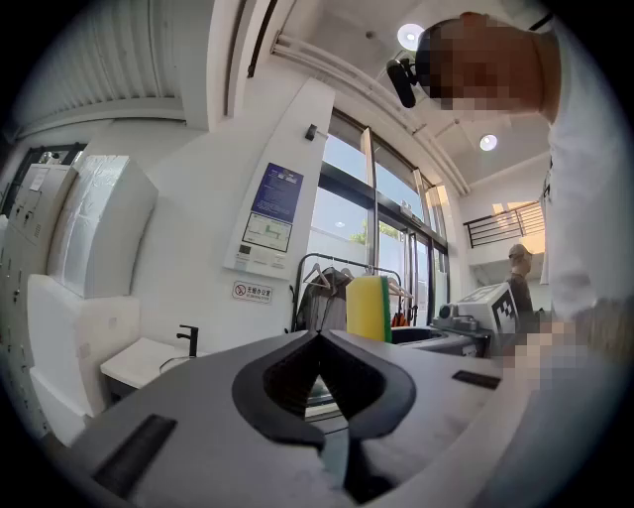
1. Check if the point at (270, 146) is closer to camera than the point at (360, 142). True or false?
true
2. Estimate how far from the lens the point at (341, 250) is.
approximately 1.69 metres
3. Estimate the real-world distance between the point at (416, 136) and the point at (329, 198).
approximately 3.39 metres
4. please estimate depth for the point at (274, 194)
approximately 1.08 metres
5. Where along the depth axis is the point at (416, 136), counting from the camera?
approximately 2.81 metres
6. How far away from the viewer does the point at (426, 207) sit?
approximately 3.01 metres
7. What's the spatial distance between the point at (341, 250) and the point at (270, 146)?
approximately 1.28 metres
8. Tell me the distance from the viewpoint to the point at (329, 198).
approximately 1.85 metres
